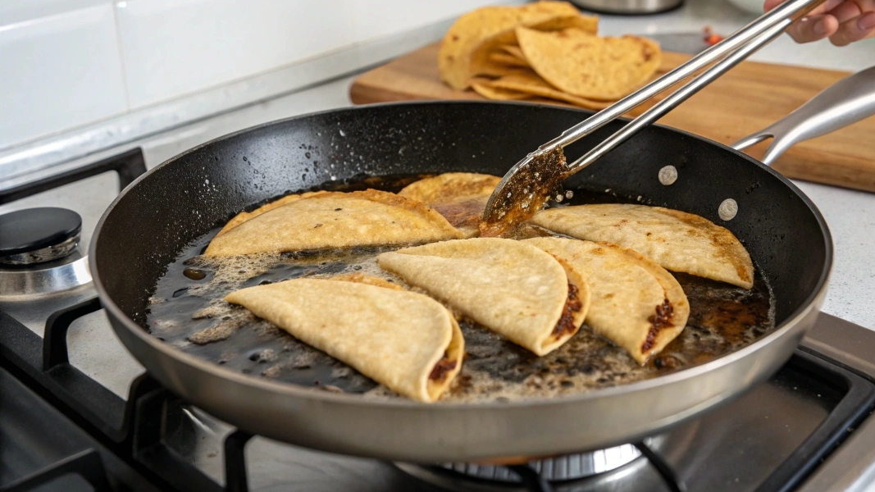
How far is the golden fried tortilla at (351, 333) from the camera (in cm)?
75.2
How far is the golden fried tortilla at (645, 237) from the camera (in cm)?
85.2
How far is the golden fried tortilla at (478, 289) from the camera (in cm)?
78.9
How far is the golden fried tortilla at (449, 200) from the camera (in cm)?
91.6
